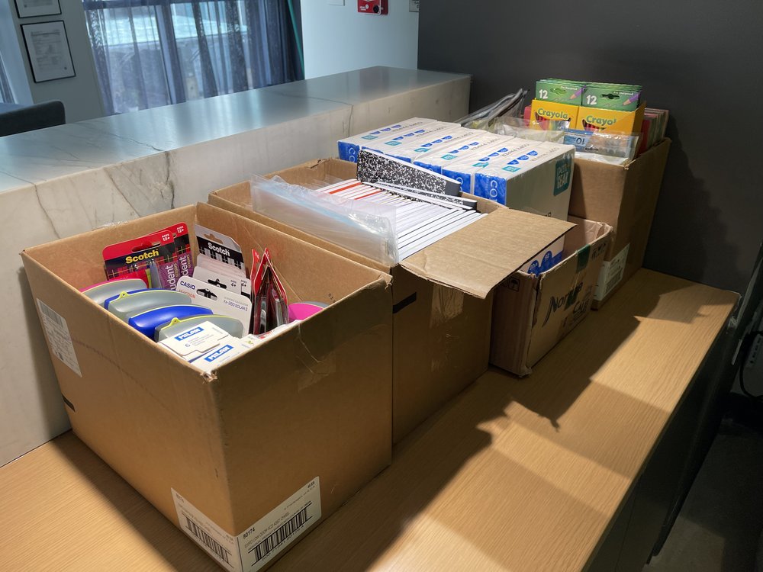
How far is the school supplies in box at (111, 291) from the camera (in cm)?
77.6
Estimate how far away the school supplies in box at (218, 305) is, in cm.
81.9
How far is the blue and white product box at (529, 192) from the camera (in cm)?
100.0
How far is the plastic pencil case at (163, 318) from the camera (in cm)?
70.3
